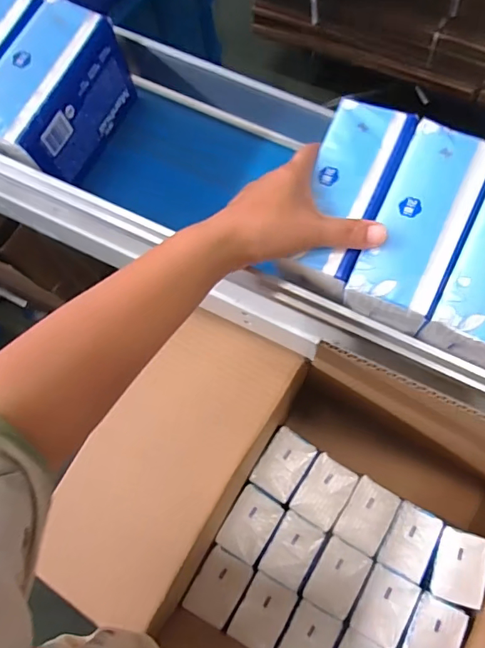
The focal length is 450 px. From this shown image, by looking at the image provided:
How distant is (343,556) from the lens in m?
0.571

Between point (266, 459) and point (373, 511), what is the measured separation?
6.28 inches

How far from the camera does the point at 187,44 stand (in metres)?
1.223

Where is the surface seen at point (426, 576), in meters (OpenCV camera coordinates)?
(0.240, 0.329, 0.554)

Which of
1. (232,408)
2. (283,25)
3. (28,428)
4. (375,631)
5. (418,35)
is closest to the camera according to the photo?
(28,428)

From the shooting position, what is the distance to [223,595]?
22.37 inches

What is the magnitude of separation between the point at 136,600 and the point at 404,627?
0.350m

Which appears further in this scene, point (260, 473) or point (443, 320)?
point (260, 473)

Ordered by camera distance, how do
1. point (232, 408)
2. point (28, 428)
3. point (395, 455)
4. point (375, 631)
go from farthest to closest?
point (395, 455)
point (375, 631)
point (232, 408)
point (28, 428)

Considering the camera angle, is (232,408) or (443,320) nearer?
(443,320)

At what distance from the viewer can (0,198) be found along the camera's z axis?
49.1 cm

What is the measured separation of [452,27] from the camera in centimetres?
113.4

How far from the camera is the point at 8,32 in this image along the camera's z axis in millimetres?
415

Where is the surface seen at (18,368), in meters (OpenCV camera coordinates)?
(-0.125, 0.026, 0.258)

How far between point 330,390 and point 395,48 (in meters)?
1.029

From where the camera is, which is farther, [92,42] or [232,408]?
[232,408]

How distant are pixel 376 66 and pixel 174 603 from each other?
1425mm

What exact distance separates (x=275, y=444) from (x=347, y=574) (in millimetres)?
192

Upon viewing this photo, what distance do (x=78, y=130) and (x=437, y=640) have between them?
70.3 cm

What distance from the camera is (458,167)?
0.316 m

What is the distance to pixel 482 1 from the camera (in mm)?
1053

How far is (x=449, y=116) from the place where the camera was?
1.334 meters

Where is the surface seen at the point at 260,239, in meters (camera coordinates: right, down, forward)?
(0.012, -0.055, 0.302)
